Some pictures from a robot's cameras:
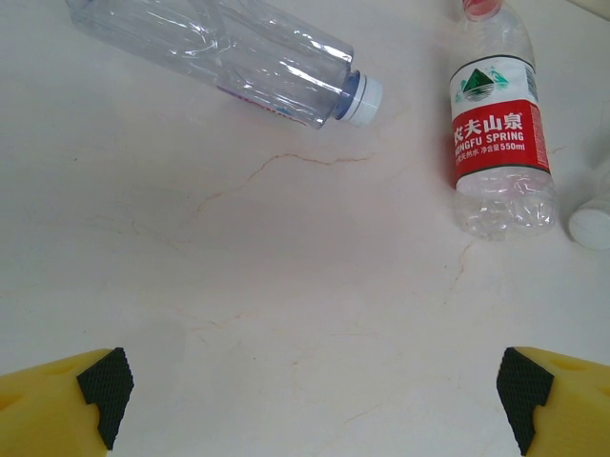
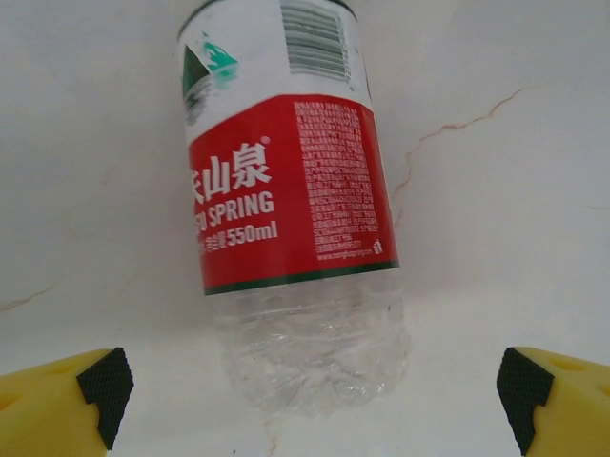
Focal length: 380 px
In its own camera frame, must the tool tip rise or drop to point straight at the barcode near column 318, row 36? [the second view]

up

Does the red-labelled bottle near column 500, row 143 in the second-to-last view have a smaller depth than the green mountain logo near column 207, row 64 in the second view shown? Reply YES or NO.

NO

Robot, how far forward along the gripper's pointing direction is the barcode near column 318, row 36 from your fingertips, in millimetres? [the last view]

61 millimetres

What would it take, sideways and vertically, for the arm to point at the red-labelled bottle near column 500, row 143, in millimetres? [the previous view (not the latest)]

right: 131 millimetres / up: 14 millimetres

